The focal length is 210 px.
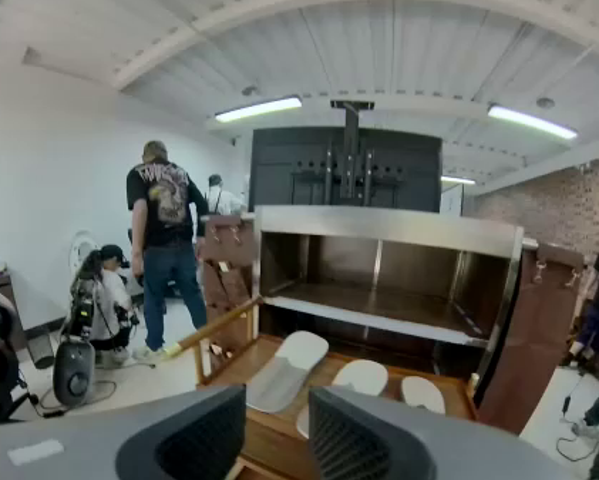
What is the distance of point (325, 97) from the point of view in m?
2.833

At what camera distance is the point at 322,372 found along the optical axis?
493 mm

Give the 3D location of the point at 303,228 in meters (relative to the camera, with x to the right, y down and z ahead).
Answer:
(0.012, -0.033, 0.616)

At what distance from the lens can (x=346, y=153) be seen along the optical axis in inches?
47.17

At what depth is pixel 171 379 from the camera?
3.628ft

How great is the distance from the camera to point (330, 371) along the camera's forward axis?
0.502 meters

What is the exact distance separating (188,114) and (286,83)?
1.589 meters

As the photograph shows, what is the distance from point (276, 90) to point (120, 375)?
348.5cm

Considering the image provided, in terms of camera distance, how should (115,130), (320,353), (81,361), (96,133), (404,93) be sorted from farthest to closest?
(404,93), (115,130), (96,133), (81,361), (320,353)

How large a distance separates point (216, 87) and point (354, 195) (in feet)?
8.216

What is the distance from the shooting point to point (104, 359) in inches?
41.92

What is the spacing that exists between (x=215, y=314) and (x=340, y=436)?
0.868m

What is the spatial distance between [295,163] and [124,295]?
56.36 inches

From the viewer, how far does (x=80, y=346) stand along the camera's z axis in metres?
0.817

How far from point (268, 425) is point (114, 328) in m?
1.414

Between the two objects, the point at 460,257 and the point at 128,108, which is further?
the point at 128,108

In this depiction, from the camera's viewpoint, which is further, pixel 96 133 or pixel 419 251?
pixel 96 133

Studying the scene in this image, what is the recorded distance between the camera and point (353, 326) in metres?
1.012

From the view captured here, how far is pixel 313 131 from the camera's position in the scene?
1314 millimetres

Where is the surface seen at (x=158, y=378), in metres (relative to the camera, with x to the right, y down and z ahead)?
(-0.960, 0.921, 1.089)

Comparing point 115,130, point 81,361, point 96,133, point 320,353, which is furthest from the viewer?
point 115,130

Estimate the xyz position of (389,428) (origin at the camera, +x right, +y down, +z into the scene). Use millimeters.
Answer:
(33, 63, 55)

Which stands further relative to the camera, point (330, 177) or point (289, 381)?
point (330, 177)
